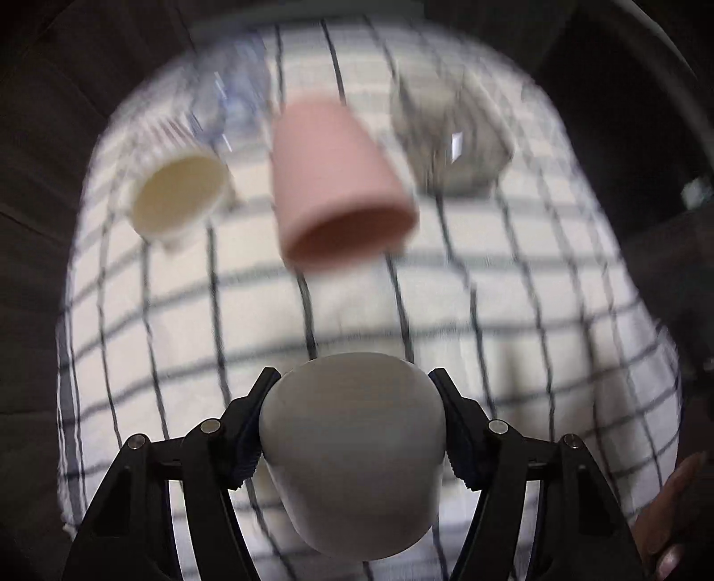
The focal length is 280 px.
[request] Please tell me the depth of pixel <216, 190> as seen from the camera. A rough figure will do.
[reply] 0.17m, roughly.
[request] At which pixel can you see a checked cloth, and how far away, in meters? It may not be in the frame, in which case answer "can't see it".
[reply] <513, 322>, 0.19m
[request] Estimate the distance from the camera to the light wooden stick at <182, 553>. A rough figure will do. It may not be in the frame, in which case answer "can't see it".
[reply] can't see it
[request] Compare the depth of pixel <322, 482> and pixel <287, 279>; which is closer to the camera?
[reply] Should be pixel <322, 482>.
